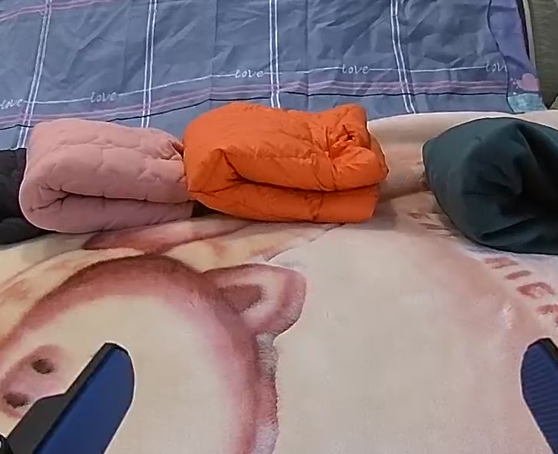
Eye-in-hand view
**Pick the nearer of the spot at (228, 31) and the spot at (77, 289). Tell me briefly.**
I'd say the spot at (77, 289).

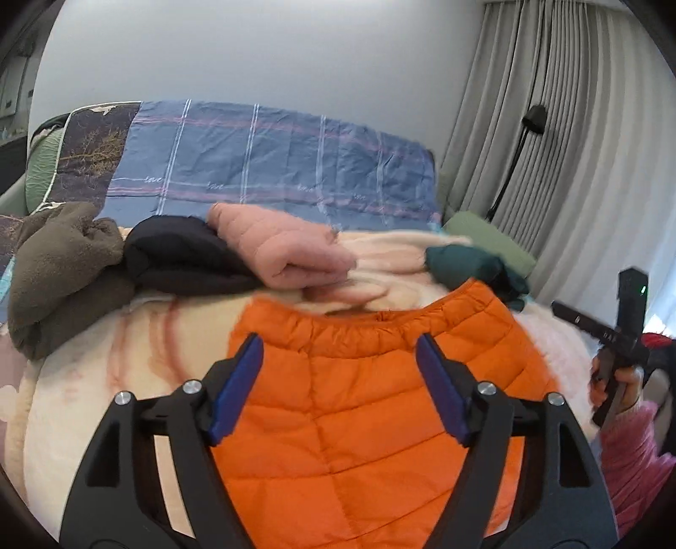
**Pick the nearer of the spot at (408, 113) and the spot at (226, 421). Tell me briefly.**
I'd say the spot at (226, 421).

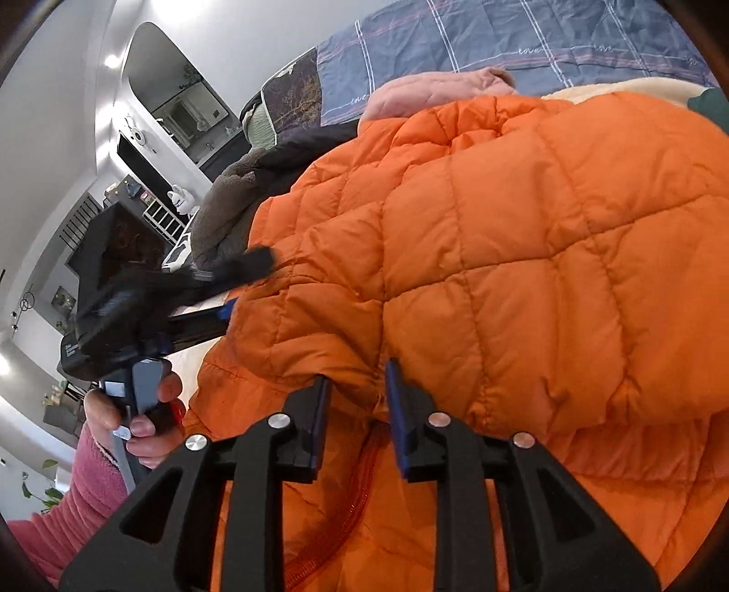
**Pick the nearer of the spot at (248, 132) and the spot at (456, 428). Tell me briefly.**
I'd say the spot at (456, 428).

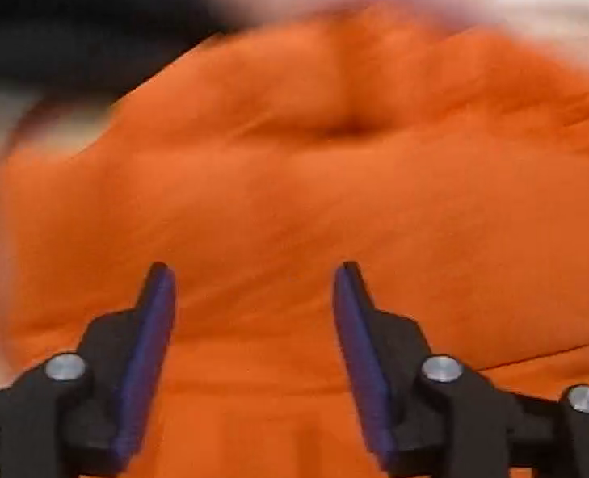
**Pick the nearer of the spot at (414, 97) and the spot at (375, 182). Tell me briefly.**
I'd say the spot at (375, 182).

